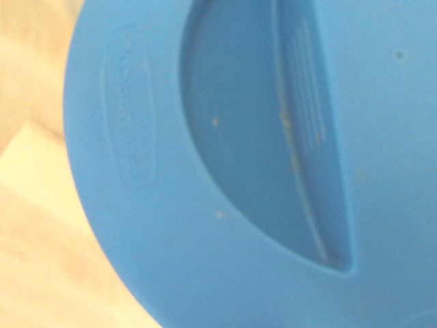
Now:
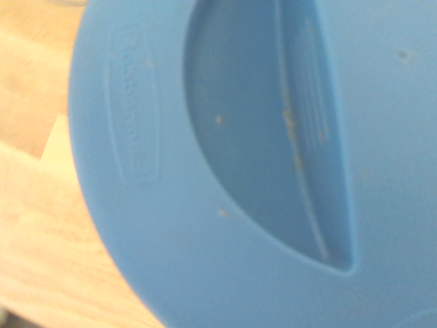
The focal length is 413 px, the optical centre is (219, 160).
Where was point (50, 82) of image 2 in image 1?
[29, 75]
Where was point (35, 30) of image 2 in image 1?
[25, 12]
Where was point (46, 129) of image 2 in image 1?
[11, 126]
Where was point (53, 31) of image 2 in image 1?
[48, 20]
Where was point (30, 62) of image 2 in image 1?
[9, 46]
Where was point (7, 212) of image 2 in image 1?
out of view
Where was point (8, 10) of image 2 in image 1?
out of view
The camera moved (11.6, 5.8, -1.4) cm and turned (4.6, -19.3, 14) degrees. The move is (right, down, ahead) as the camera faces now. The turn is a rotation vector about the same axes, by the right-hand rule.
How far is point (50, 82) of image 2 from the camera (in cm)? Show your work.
Same point in image 1: (29, 75)
Lens distortion: small
Corrected for the turn = (29, 75) rotated by (-4.6, 19.3, -14) degrees = (171, 143)
Disparity in x = 171 - 50 = 121 px
Pixels from centre = 171 - 219 = -48 px
Depth = (focal length * move right - pixels from centre * move ahead) / disparity = (413 * 11.6 - (-48) * (-1.4)) / 121 = (4790.8 - 67.2) / 121 = 4723.6 / 121 = 39.0 cm
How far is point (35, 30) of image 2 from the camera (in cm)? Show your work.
Same point in image 1: (25, 12)
Lens distortion: small
Corrected for the turn = (25, 12) rotated by (-4.6, 19.3, -14) degrees = (156, 90)
Disparity in x = 156 - 35 = 121 px
Pixels from centre = 156 - 219 = -63 px
Depth = (focal length * move right - pixels from centre * move ahead) / disparity = (413 * 11.6 - (-63) * (-1.4)) / 121 = (4790.8 - 88.2) / 121 = 4702.6 / 121 = 38.9 cm
